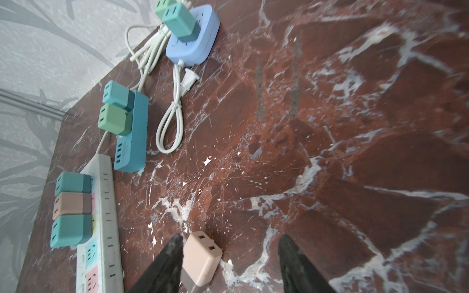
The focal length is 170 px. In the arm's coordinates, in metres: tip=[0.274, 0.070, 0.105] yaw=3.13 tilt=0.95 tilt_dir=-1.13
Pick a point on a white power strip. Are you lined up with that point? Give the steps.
White power strip: at (98, 253)
Going straight down, the gripper lands at: (275, 228)
Gap right in the picture ~ -0.284 m
Gap up in the picture ~ -0.043 m
Picture right, in the arm's axes = (cos(yaw), sin(yaw)) = (cos(3.13), sin(3.13)) = (-1.000, 0.012)
Picture up, in the arm's axes = (-sin(yaw), cos(yaw)) = (-0.012, -1.000)
Move = gap right * picture right + gap up * picture up = -0.284 * (-1.000, 0.012) + (-0.043) * (-0.012, -1.000) = (0.285, 0.040) m
Target = tip + move = (0.274, 0.070) + (0.285, 0.040) = (0.559, 0.110) m
Distance to move = sqrt(0.285**2 + 0.040**2) = 0.288 m
Lined up (within 0.02 m)? 0.288 >= 0.02, so no
